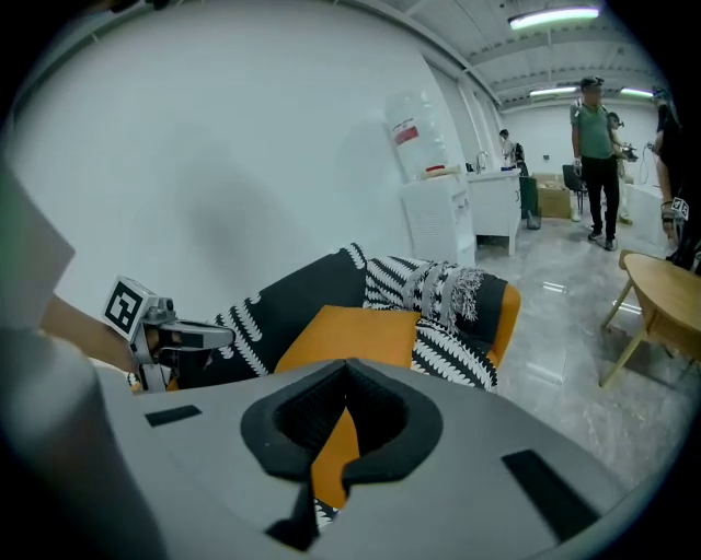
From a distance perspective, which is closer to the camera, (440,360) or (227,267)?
(440,360)

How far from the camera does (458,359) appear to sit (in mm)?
370

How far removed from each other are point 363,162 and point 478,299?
2.635 feet

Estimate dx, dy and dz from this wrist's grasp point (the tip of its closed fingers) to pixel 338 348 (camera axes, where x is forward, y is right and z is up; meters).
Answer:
(0.309, -0.018, -0.140)

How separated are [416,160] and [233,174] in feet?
2.786

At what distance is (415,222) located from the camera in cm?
89.7

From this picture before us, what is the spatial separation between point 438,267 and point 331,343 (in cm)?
39.9

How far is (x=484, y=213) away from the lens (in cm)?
127.2

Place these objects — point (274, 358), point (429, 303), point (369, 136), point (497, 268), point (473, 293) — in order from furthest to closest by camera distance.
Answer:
point (497, 268) > point (369, 136) > point (274, 358) > point (429, 303) > point (473, 293)

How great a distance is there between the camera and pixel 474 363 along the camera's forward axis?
345 mm

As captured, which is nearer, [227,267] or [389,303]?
[227,267]

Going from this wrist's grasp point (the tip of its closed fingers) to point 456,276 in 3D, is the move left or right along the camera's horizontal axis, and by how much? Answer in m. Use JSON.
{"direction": "right", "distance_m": 0.310}

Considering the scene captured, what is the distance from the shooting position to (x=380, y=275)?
670 mm

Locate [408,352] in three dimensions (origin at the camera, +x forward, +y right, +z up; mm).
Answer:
(361, 142, -184)

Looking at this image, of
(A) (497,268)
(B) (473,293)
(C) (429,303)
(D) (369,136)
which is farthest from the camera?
(A) (497,268)

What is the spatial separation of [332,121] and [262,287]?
2.770 feet

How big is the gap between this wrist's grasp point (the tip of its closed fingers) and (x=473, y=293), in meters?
0.414

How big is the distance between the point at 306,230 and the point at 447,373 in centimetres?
70.5

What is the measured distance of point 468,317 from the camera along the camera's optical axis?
374 millimetres

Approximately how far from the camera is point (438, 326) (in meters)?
0.472

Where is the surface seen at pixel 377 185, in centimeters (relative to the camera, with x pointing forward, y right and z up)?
(82.2, 15.7, 49.0)

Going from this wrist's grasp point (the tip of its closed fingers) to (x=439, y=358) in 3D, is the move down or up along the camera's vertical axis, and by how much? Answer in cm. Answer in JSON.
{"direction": "down", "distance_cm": 17.7}

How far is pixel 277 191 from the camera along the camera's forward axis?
1.936 feet

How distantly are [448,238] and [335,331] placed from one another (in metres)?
0.731

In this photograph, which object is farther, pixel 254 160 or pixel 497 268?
pixel 497 268

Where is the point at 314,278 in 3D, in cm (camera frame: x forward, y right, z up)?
(67.5, -13.9, -1.1)

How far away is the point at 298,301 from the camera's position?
0.632m
